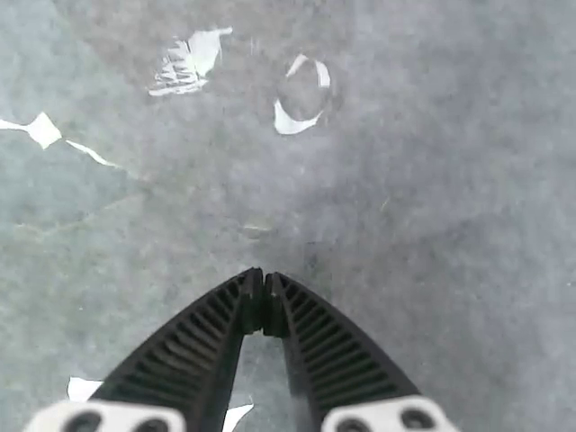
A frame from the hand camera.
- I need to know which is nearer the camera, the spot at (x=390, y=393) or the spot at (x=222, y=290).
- The spot at (x=390, y=393).
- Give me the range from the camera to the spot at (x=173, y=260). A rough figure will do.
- Approx. 140 millimeters.
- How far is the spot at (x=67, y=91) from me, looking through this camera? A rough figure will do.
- Approx. 149 millimeters.
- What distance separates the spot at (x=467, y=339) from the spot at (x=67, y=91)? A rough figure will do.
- Approx. 165 millimeters.
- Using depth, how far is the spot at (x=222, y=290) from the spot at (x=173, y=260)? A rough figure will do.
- Approx. 33 millimeters.
